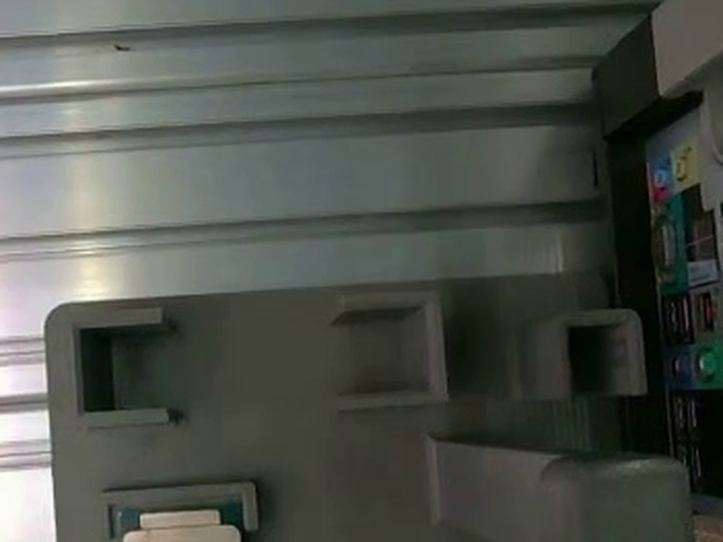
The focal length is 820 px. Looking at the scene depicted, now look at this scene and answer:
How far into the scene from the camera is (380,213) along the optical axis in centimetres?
32.9

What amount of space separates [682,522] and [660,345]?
15.2 centimetres

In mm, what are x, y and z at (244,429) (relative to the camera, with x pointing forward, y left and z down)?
(300, 44, 59)

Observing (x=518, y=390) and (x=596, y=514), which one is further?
(x=518, y=390)

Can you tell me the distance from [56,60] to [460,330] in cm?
19.0

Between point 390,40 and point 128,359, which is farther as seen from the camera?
point 390,40

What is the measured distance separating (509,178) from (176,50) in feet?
0.46

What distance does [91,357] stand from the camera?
0.894 ft

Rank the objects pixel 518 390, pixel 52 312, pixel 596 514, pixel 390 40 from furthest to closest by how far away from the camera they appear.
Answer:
pixel 390 40 > pixel 518 390 > pixel 52 312 > pixel 596 514

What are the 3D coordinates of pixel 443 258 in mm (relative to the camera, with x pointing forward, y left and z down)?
(330, -32, -4)

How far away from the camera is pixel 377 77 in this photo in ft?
1.11

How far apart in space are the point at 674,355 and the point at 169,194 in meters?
0.20

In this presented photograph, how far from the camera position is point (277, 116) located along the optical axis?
32.9cm

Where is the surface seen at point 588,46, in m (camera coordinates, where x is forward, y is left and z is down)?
(0.355, -0.090, -0.089)

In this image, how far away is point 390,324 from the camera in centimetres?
31.4

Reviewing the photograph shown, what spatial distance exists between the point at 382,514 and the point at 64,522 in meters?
0.12

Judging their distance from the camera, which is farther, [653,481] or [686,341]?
[686,341]

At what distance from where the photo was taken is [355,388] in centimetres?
31.0

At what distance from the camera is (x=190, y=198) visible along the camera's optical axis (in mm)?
318

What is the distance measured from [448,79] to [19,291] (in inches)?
7.43

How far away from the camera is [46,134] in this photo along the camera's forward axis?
31.3 centimetres

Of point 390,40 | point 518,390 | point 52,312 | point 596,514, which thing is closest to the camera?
point 596,514

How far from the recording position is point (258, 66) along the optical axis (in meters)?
0.33
